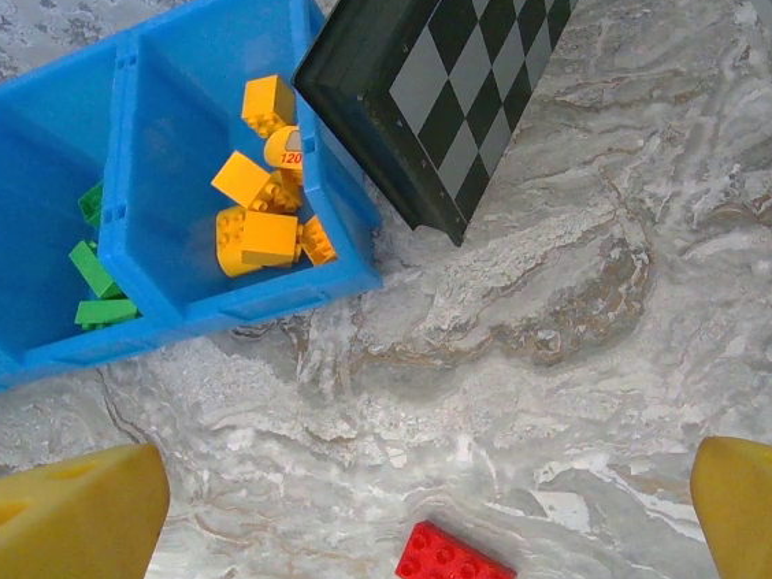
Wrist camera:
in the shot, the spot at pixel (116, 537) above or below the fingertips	below
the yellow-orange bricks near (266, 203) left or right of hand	left
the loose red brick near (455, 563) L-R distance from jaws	right: 1.7 cm
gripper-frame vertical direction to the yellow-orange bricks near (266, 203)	down
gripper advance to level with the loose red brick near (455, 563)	13.5 cm
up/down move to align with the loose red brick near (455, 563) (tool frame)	down: 21.5 cm
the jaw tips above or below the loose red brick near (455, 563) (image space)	above
